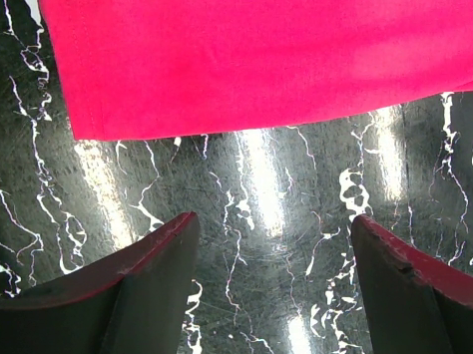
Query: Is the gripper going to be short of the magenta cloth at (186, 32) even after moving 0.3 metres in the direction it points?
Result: No
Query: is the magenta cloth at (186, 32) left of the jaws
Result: Yes
